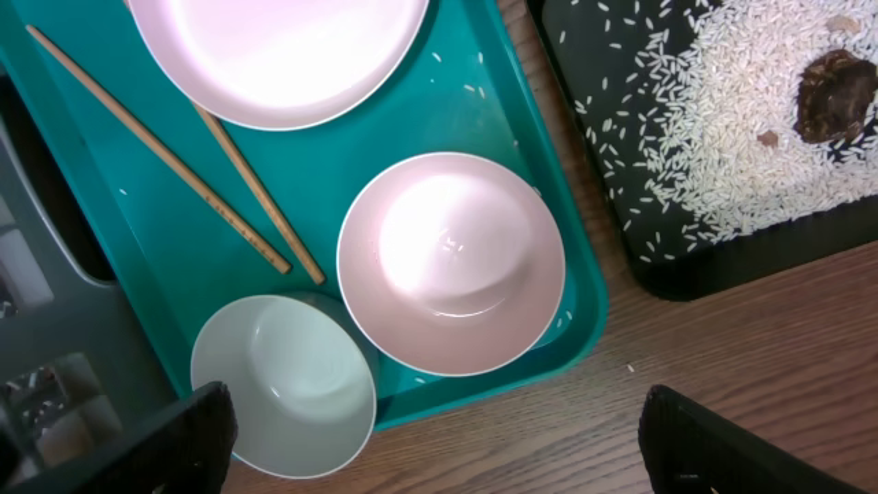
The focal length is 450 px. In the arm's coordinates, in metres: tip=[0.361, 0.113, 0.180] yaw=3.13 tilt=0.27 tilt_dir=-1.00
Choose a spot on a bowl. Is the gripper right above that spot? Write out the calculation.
Bowl: pixel (449, 260)
Where the gripper would land: (483, 243)
Gap right in the picture ≈ -0.020 m
Gap up in the picture ≈ -0.011 m
Picture right, in the arm's axes = (cos(yaw), sin(yaw)) = (cos(3.13), sin(3.13)) = (-1.000, 0.012)
Picture up, in the arm's axes = (-sin(yaw), cos(yaw)) = (-0.012, -1.000)
Move = gap right * picture right + gap up * picture up = -0.020 * (-1.000, 0.012) + (-0.011) * (-0.012, -1.000) = (0.020, 0.011) m
Target = tip + move = (0.361, 0.113) + (0.020, 0.011) = (0.381, 0.124) m
Length of the move = sqrt(0.020^2 + 0.011^2) = 0.023 m
Lined up (within 0.02 m)? 0.023 >= 0.02, so no
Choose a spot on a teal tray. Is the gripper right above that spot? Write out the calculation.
Teal tray: pixel (187, 266)
Where the gripper would land: (483, 243)
Gap right in the picture ≈ -0.210 m
Gap up in the picture ≈ -0.026 m
Picture right, in the arm's axes = (cos(yaw), sin(yaw)) = (cos(3.13), sin(3.13)) = (-1.000, 0.012)
Picture up, in the arm's axes = (-sin(yaw), cos(yaw)) = (-0.012, -1.000)
Move = gap right * picture right + gap up * picture up = -0.210 * (-1.000, 0.012) + (-0.026) * (-0.012, -1.000) = (0.210, 0.023) m
Target = tip + move = (0.361, 0.113) + (0.210, 0.023) = (0.571, 0.136) m
Length of the move = sqrt(0.210^2 + 0.023^2) = 0.211 m
Lined up (within 0.02 m)? 0.211 >= 0.02, so no
